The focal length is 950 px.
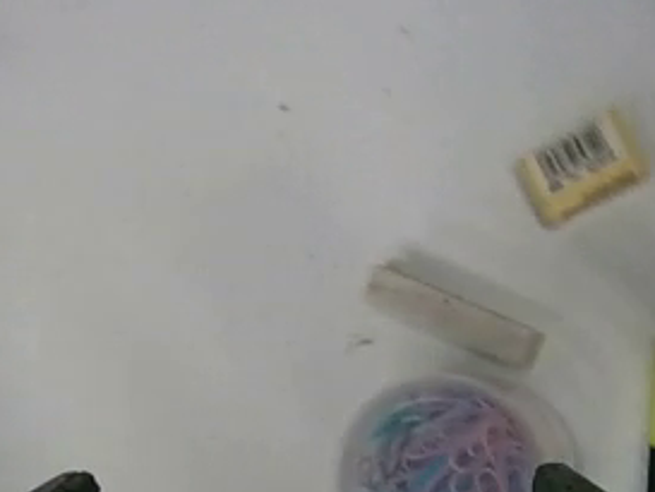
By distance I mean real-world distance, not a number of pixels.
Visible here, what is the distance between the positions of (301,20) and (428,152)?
0.07 metres

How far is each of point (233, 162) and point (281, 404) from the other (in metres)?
0.09

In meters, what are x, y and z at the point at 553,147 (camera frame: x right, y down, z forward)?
(0.068, -0.029, 0.288)

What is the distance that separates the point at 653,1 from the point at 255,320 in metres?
0.16

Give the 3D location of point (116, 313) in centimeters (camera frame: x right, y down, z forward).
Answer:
(-7.8, 2.6, 35.5)

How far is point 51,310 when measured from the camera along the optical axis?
0.37 meters

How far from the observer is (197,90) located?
1.164 feet

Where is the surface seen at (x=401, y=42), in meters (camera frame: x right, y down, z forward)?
(0.025, -0.067, 0.326)

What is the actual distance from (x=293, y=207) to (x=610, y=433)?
0.13 metres

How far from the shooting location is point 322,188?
32.9cm

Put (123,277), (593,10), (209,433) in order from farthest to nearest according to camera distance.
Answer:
(123,277), (209,433), (593,10)

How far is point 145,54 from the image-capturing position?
1.202 feet

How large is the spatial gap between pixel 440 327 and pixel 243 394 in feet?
0.26

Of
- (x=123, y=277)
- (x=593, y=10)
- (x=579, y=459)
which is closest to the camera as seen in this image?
(x=579, y=459)

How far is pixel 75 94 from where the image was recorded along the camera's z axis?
1.236 feet

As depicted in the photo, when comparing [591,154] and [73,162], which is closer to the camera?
[591,154]

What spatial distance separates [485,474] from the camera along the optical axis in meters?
0.25

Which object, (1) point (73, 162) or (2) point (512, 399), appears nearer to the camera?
(2) point (512, 399)

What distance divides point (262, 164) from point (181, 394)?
87 mm

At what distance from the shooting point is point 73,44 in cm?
38.1

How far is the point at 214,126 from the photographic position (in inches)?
13.76

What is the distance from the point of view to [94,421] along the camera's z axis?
1.152 ft
